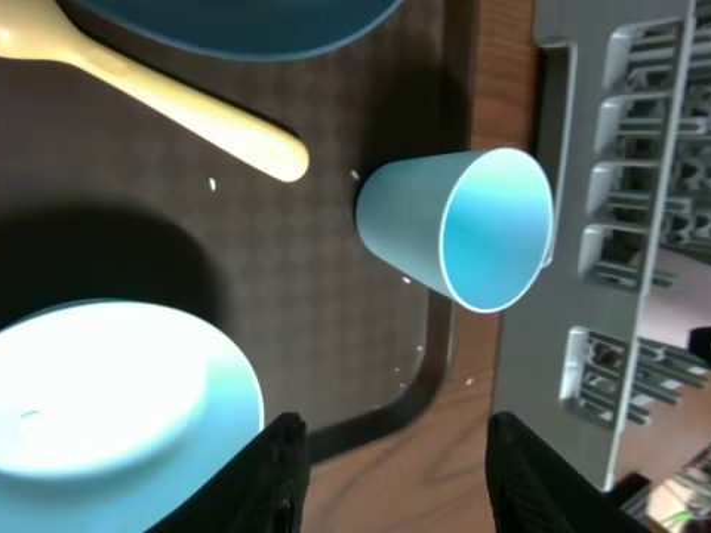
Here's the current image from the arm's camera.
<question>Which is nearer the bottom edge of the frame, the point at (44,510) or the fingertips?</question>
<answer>the point at (44,510)</answer>
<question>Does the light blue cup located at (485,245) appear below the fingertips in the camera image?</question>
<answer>no</answer>
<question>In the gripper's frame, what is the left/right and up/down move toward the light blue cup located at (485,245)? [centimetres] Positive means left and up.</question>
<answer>[-5.2, -3.3]</answer>
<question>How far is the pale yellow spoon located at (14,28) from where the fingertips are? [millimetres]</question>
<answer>190</answer>
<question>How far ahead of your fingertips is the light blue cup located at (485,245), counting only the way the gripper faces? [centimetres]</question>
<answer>17.2</answer>
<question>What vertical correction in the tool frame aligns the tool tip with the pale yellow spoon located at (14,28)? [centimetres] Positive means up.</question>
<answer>7.4</answer>
